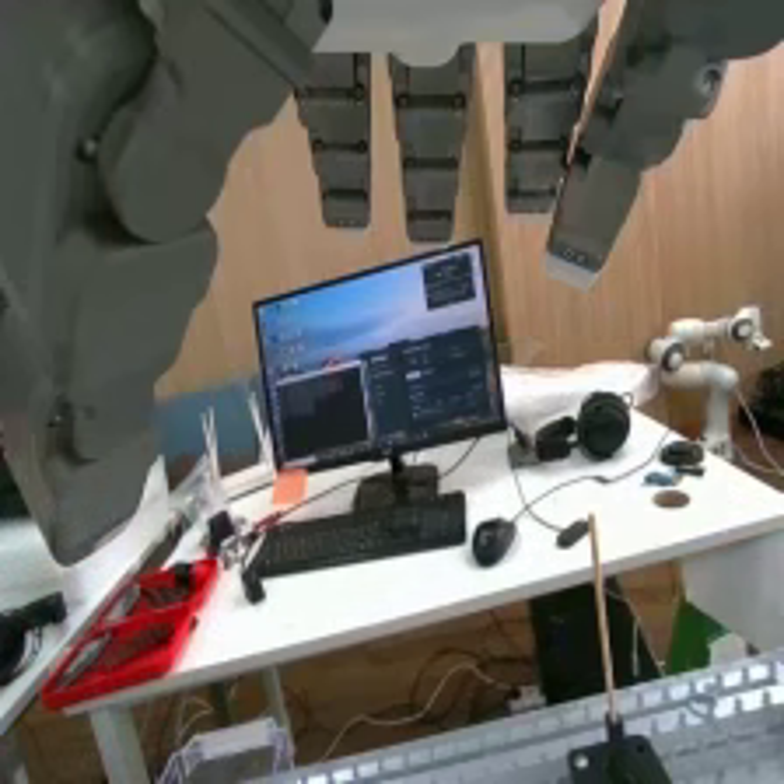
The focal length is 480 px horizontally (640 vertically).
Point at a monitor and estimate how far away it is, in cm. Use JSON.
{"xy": [393, 362], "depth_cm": 108.7}
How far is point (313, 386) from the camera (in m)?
1.119
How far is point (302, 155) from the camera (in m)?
2.649
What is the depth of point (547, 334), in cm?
256.3
